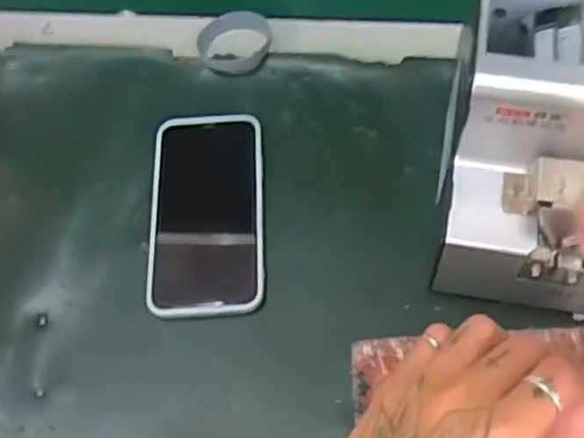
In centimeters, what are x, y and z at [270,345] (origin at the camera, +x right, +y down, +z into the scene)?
(-1.3, 7.9, 44.4)

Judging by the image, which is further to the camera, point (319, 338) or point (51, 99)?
point (51, 99)

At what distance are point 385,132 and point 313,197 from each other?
0.071m

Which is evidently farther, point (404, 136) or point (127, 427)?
point (404, 136)

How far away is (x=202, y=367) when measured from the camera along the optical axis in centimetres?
44.0

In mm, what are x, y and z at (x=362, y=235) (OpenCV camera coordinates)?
(48, 11, 476)

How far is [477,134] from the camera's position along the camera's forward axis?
39.0 cm

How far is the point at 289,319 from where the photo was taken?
45.0 cm

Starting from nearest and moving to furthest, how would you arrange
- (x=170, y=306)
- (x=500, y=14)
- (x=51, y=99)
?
(x=500, y=14)
(x=170, y=306)
(x=51, y=99)

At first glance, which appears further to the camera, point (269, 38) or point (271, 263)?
point (269, 38)

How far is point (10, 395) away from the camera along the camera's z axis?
1.449 ft

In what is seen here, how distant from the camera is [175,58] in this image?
1.787 ft

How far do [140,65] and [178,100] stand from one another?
0.045 meters

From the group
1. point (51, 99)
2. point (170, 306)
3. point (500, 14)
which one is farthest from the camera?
point (51, 99)

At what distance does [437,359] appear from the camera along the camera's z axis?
0.345 meters

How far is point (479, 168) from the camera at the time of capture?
394mm

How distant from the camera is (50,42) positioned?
55.3 cm

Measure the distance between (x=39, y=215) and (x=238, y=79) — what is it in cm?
17.3

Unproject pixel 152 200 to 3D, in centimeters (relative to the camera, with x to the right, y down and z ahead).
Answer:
(-9.5, -1.3, 48.5)

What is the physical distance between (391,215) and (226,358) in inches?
5.70

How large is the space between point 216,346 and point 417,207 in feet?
0.532

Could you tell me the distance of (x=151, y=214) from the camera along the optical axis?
1.571ft

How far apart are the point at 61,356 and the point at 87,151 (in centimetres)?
15.2
